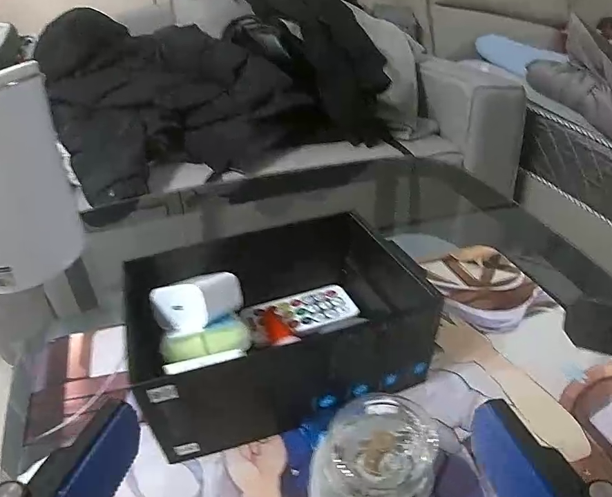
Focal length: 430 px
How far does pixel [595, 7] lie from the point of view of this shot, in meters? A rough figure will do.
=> The depth is 1.53 m.
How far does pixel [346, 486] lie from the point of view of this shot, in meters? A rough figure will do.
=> The depth is 0.15 m.
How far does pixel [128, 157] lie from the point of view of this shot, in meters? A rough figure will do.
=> The depth is 0.73 m.
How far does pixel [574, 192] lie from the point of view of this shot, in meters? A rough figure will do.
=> The depth is 0.94 m.
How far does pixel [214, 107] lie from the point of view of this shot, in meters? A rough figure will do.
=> The depth is 0.85 m.
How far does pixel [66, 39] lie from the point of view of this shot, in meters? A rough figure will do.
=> The depth is 0.83 m.
